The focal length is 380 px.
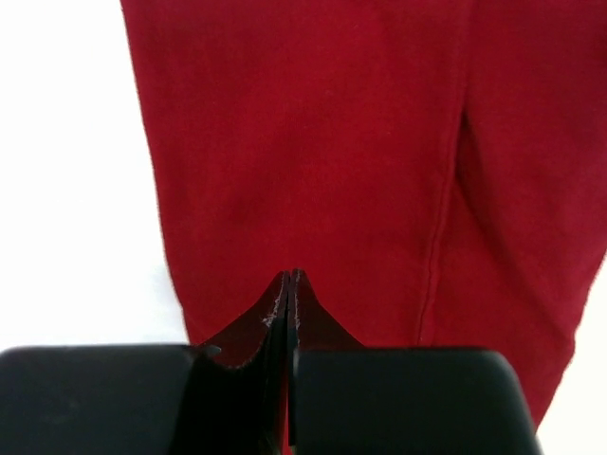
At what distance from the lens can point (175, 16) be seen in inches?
5.99

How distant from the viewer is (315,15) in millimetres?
147

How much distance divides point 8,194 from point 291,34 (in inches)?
7.08

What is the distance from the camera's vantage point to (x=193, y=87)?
16.5cm

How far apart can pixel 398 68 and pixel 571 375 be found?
0.641 ft

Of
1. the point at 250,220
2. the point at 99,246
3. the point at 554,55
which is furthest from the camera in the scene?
the point at 99,246

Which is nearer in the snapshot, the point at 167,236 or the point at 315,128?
the point at 315,128

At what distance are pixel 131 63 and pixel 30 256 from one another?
0.141m

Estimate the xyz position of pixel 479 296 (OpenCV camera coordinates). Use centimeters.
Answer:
(8.8, 3.3, 18.8)

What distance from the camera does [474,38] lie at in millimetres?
145

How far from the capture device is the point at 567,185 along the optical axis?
15.9cm

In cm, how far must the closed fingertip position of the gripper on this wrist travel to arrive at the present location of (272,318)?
5.4

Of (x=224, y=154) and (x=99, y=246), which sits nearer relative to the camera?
(x=224, y=154)

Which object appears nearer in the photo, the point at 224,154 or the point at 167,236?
the point at 224,154

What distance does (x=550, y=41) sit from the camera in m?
0.142

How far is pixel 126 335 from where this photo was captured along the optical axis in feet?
0.803

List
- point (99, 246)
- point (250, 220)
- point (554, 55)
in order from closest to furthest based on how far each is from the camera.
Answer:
point (554, 55) < point (250, 220) < point (99, 246)

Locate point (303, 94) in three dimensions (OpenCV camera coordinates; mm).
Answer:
(-1, -58, 160)

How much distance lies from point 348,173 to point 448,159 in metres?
0.044

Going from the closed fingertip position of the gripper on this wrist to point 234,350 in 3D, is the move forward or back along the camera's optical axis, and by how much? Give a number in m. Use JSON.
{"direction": "back", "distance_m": 0.075}

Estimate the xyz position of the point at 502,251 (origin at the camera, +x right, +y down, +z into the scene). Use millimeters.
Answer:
(93, 10, 177)

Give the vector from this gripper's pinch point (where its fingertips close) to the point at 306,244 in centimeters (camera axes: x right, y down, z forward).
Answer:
(0.6, -1.2, 3.8)

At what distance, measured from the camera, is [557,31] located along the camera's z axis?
140 mm

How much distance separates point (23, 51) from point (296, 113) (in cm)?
12.9

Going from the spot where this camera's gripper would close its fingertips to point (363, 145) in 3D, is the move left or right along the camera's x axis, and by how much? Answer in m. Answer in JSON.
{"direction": "right", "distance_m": 0.031}

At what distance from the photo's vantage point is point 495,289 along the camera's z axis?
0.186 m
